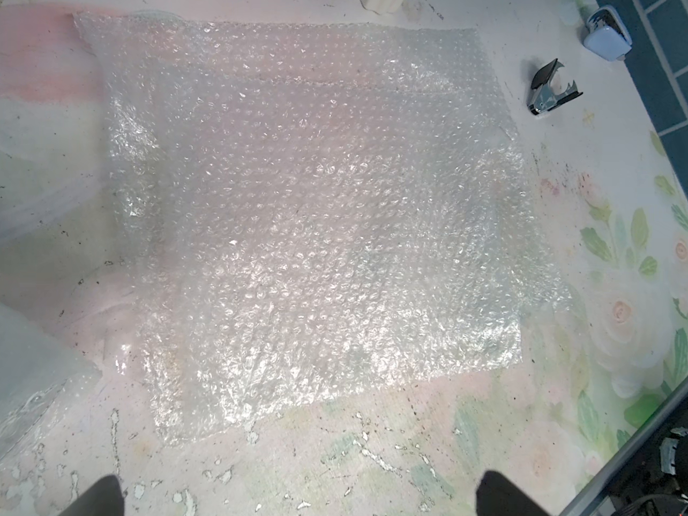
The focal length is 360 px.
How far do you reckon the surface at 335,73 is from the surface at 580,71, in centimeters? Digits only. 34.9
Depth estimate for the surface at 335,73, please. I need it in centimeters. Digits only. 34.0
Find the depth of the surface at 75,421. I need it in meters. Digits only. 0.209
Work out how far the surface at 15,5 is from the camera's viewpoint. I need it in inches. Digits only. 9.3
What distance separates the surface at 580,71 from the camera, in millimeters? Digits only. 503
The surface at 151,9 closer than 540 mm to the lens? yes
